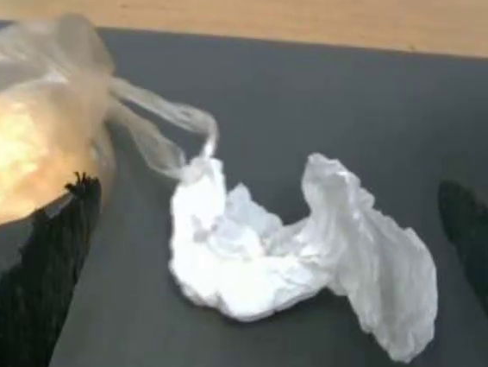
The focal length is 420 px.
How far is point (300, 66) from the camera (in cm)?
29.7
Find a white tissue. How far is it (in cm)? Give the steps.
Position in the image: (241, 264)
Edge pixels: (172, 209), (436, 277)
Span in the image = √((436 − 172)² + (277 − 209)²) = 273 px
True span ≈ 11.2 cm
Distance from the camera = focal length × true span / span in the image = 420 × 11.2 / 273 = 17.2 cm
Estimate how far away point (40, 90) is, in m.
0.182
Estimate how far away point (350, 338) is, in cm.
17.7
